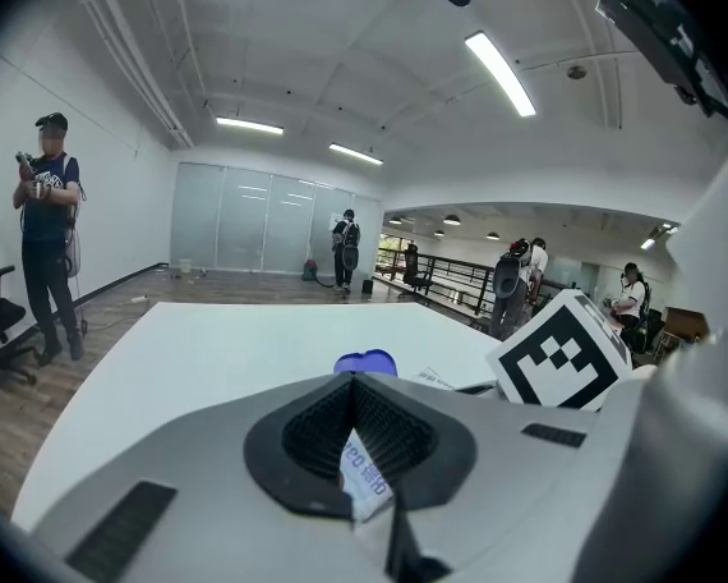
<question>please estimate depth for the point at [445, 239]
Options: 8.87 m | 5.55 m | 3.47 m | 2.17 m</question>
<answer>5.55 m</answer>
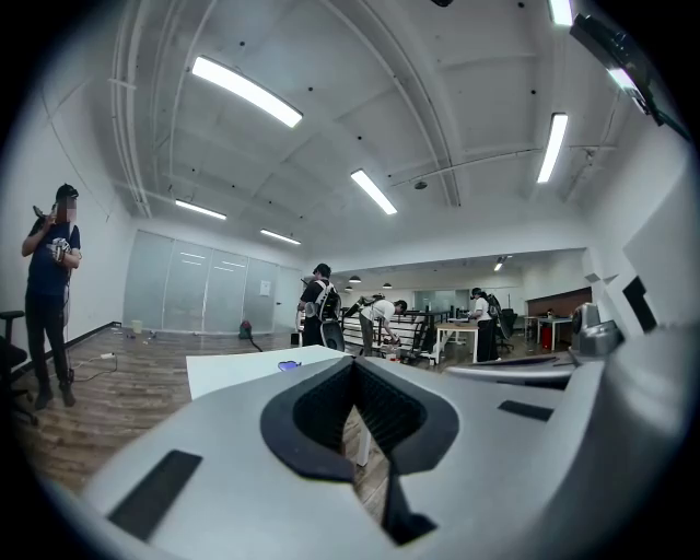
<question>please estimate depth for the point at [219, 237]
Options: 5.66 m | 3.95 m</question>
<answer>3.95 m</answer>
